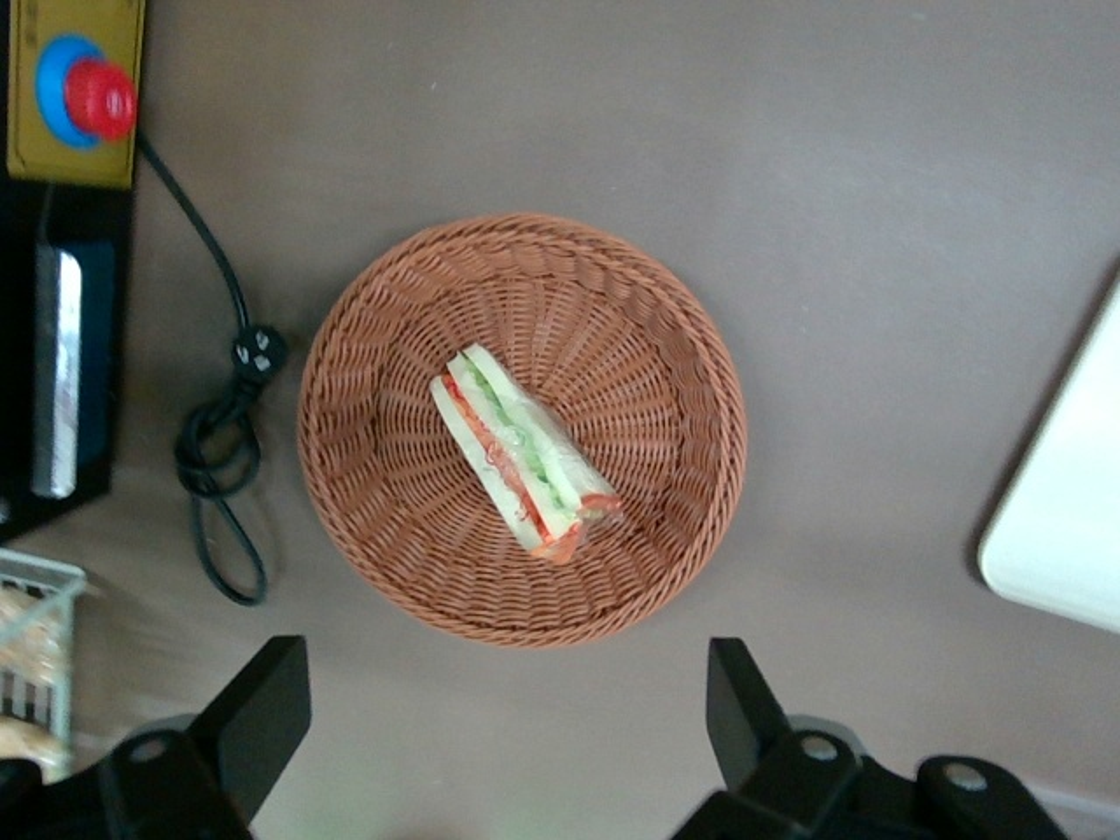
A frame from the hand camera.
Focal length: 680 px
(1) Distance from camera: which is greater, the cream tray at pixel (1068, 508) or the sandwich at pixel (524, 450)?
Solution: the cream tray
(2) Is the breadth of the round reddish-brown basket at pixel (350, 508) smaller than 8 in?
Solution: no
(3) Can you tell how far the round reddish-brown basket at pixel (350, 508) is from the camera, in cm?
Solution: 47.7 cm
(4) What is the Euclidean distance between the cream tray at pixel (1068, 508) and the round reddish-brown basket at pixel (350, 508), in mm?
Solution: 510 mm
